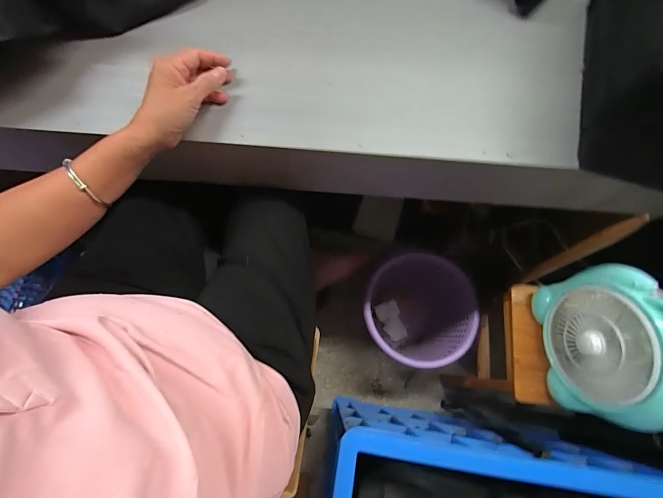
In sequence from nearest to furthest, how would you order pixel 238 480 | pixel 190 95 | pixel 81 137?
pixel 238 480, pixel 190 95, pixel 81 137

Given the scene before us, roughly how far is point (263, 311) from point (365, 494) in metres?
0.301

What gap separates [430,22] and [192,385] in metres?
0.557

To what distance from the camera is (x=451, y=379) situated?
3.108 feet

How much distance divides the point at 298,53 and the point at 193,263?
37.8 cm

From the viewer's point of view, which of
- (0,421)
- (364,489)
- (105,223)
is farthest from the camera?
(105,223)

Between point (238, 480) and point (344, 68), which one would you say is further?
point (344, 68)

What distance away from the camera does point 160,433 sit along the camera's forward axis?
0.747 feet

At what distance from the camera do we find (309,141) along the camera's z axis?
1.475 feet

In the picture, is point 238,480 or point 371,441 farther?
point 371,441

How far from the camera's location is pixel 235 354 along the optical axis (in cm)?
36.9

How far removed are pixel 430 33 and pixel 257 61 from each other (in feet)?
0.815

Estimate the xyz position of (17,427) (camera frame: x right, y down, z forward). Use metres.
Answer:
(-0.161, 0.091, 0.179)

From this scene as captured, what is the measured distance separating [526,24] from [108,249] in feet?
2.399

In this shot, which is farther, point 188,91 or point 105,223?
point 105,223

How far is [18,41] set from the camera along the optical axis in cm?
40.3

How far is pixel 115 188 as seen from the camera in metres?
0.401

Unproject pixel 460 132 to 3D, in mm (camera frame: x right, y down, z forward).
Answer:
(171, -154, 463)

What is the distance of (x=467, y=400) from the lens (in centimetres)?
103.3

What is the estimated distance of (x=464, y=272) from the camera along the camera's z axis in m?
0.915

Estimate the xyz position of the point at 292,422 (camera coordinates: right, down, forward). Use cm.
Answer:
(-4.6, 20.4, 41.1)

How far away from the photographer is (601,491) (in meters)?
0.474

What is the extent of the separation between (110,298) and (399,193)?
0.409m
